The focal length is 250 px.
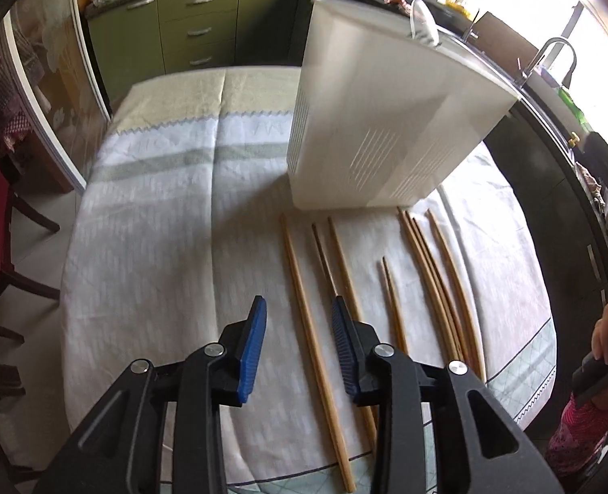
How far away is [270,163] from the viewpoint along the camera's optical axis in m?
0.227

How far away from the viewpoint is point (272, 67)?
1.011ft

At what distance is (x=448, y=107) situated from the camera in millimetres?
111

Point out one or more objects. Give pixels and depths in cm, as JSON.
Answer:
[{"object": "loose wooden chopsticks", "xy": [317, 354], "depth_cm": 16.5}, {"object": "white slotted plastic utensil holder", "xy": [380, 112], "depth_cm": 11.5}, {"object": "pale cloth-covered table", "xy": [159, 241], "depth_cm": 17.7}]

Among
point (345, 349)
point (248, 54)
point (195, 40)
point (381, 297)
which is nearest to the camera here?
point (345, 349)

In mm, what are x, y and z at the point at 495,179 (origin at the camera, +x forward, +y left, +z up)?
(308, -315, 108)

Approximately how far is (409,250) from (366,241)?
44 mm

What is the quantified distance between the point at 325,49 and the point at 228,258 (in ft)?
0.505

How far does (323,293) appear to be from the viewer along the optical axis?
0.613 ft

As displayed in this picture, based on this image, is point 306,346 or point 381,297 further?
point 381,297

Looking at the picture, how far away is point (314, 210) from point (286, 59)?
6.067 feet

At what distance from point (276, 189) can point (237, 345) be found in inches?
6.30

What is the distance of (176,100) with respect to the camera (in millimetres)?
246

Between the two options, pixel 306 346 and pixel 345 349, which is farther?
pixel 306 346

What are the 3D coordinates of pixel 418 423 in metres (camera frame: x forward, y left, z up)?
(0.046, -0.029, -0.045)

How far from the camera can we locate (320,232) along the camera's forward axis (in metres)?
0.207

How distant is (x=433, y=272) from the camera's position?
209 millimetres

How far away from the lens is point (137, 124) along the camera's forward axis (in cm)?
22.0
